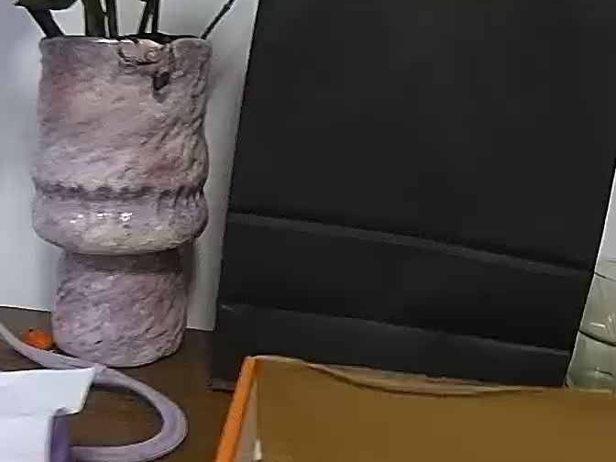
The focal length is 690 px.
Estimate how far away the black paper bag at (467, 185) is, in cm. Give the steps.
True span ≈ 25.1 cm
Opposite edges: (236, 147), (606, 208)
Span in the image = √((606 − 236)² + (208 − 147)²) = 375 px
Distance = focal length × true span / span in the image = 690 × 25.1 / 375 = 46.2 cm
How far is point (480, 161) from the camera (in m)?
0.44
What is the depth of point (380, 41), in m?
0.42
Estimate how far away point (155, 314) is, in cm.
49.9
